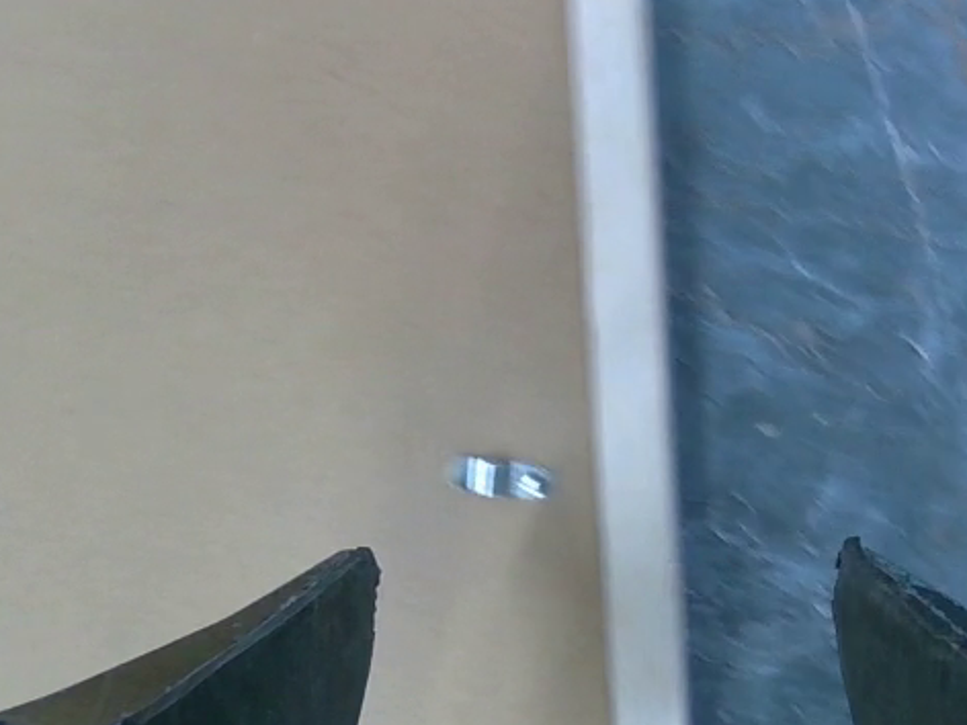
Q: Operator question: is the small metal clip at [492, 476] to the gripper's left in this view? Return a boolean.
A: true
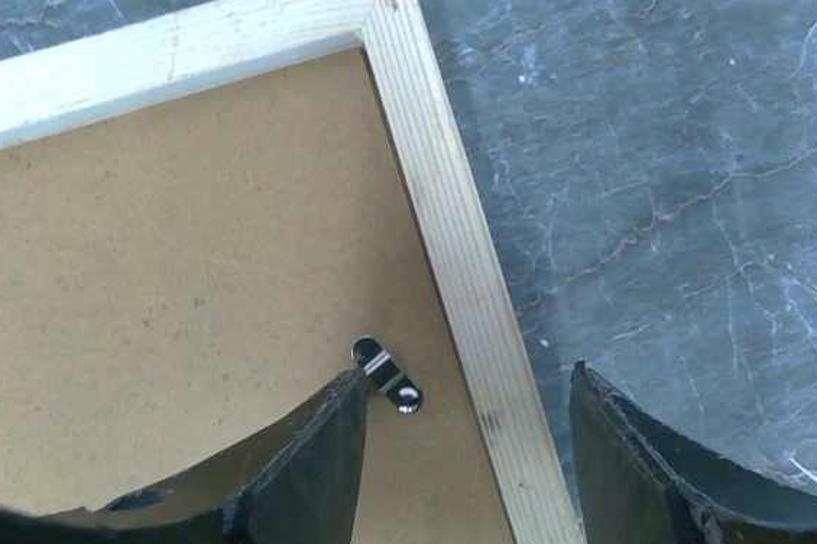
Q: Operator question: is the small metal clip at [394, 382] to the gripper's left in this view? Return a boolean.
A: true
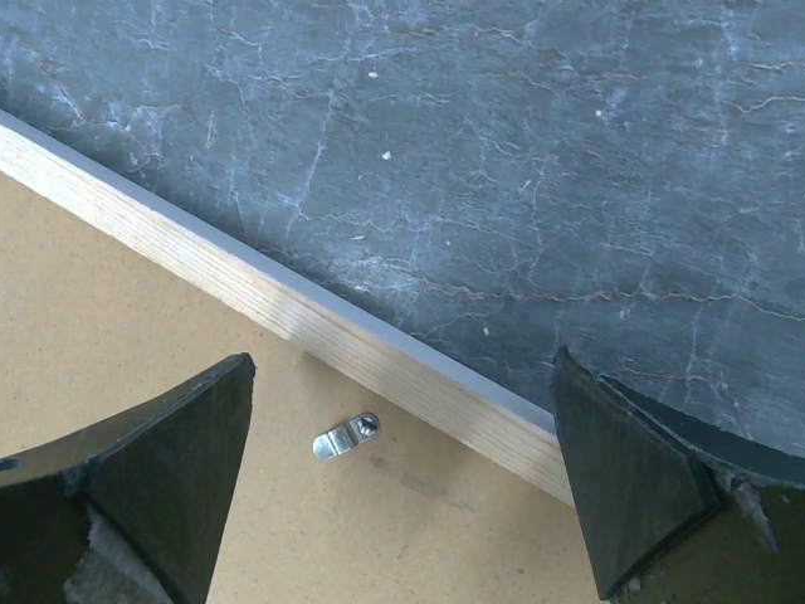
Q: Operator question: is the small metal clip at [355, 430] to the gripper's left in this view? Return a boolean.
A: true
